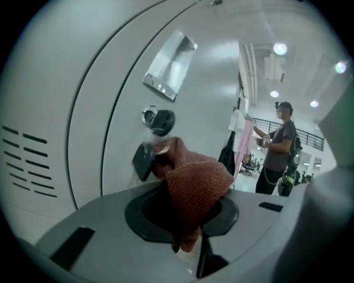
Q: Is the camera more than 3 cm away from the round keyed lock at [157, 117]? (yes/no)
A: yes
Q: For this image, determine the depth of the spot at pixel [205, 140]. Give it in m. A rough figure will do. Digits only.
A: 0.17
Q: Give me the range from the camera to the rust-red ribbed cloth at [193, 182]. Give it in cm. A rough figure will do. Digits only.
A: 7
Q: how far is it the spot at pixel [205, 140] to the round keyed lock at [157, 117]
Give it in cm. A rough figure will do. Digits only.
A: 12
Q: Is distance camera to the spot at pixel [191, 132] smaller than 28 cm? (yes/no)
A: yes
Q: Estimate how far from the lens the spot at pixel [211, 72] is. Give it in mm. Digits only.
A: 124
